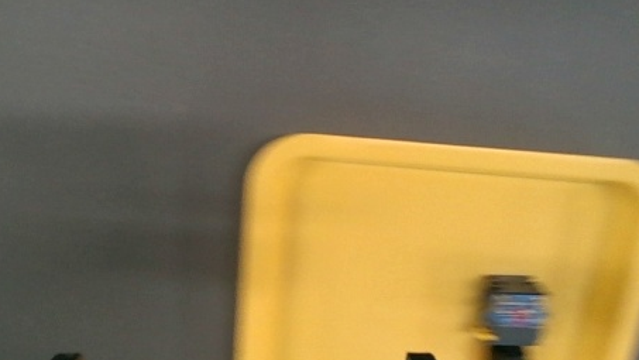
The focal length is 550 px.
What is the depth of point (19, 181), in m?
0.392
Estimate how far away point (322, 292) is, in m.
0.395
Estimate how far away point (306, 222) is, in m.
0.381
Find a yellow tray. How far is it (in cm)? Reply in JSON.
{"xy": [371, 237], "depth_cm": 38.2}
